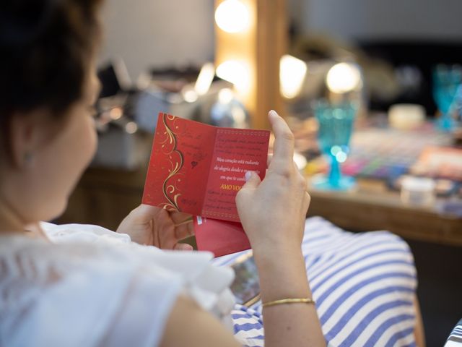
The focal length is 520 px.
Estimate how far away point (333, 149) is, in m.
1.548
